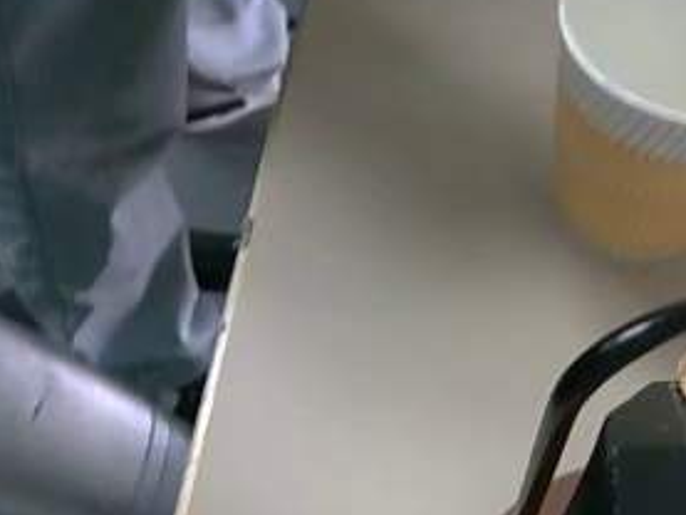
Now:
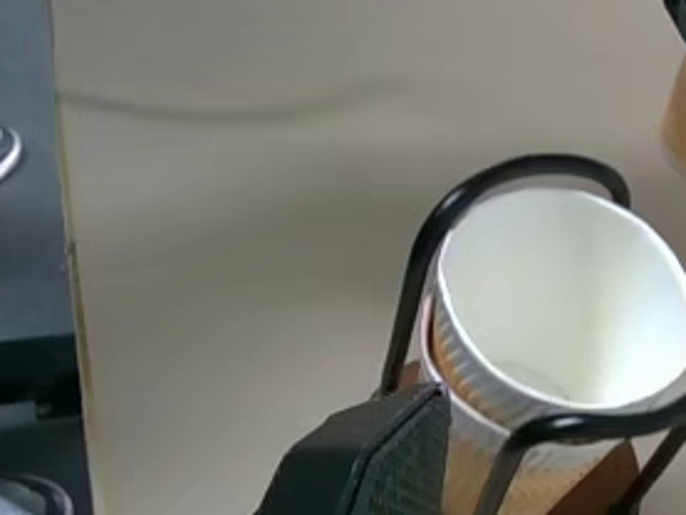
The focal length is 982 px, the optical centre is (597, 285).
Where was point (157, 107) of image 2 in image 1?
[383, 92]
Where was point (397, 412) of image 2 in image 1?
on the gripper
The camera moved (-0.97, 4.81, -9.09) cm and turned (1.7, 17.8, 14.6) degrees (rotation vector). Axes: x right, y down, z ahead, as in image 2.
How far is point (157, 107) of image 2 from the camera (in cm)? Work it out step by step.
In image 1: (383, 92)
Lens distortion: small
Without the rotation = (383, 92) rotated by (-1.7, -17.8, -14.6) degrees = (-13, 208)
Disparity in x = -13 - 157 = -170 px
Pixels from centre = -13 - 597 = -610 px
Depth = (focal length · move right - pixels from centre · move ahead) / disparity = (982 · (-0.97) - (-610) · (-9.09)) / (-170) = (-952.54 - 5544.9) / (-170) = -6497.44 / (-170) = 38.2 cm
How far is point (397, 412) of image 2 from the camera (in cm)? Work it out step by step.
In image 1: it moves with the camera, so can't triangulate
Estimated depth ≈ 9.2 cm
